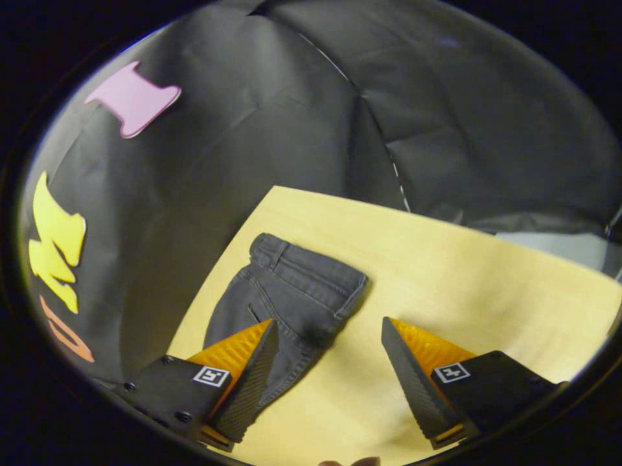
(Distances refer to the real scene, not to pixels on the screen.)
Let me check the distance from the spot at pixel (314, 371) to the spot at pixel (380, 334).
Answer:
3.1 inches
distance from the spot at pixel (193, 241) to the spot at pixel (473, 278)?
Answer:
19.7 inches
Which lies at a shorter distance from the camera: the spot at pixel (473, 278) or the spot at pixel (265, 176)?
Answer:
The spot at pixel (473, 278)
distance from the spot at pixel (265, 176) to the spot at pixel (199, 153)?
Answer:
7.0 inches
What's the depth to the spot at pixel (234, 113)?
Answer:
14.5 inches
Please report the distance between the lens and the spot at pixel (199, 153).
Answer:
14.2 inches
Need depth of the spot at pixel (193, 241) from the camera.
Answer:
16.7 inches
